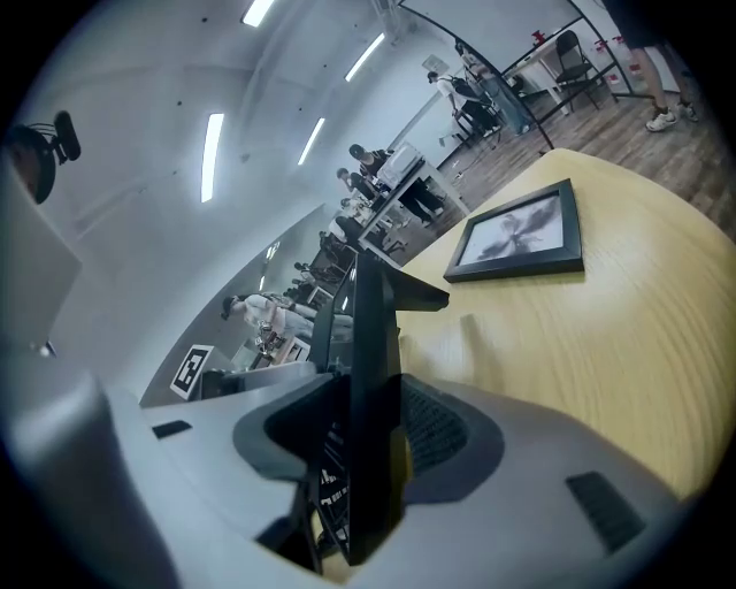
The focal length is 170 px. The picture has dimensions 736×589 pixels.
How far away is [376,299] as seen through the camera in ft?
0.354

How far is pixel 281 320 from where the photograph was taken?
1807 mm

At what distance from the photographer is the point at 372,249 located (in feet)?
7.291

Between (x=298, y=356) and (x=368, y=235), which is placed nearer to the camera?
(x=298, y=356)

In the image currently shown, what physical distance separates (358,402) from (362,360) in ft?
0.074

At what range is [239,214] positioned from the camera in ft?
10.107

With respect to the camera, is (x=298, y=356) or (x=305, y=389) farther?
(x=298, y=356)

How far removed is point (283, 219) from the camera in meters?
3.852

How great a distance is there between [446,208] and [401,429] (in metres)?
2.647

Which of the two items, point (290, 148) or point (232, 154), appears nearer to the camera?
point (232, 154)

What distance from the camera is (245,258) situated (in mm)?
3085

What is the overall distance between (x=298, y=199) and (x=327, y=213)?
2.879 feet

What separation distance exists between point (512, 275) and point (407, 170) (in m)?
1.783

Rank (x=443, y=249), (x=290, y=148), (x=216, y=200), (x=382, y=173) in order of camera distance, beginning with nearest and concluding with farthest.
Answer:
(x=443, y=249)
(x=382, y=173)
(x=216, y=200)
(x=290, y=148)

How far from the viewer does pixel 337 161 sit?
12.486 ft

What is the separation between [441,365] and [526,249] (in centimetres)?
13.6

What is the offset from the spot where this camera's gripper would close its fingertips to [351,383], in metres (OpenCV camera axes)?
(-0.002, -0.004, -0.020)

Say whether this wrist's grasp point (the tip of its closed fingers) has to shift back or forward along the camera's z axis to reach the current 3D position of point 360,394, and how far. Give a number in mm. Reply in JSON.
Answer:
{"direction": "back", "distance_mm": 22}

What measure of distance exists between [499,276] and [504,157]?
8.827ft

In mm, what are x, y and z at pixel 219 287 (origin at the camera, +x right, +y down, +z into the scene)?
(-2699, -89, 2600)

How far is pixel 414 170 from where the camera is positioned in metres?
1.449

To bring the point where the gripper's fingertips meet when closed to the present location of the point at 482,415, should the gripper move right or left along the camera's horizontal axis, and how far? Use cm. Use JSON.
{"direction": "right", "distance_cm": 4.9}

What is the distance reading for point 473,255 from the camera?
0.620 feet

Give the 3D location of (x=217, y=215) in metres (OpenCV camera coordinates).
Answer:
(-2.791, -1.425, 2.497)

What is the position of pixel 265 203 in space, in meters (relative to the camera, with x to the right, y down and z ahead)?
(-2.478, -2.154, 3.589)

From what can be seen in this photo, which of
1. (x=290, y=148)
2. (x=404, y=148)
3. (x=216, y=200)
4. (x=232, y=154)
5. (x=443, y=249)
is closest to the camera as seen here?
(x=443, y=249)

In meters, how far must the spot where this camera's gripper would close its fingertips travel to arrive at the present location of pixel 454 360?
0.096
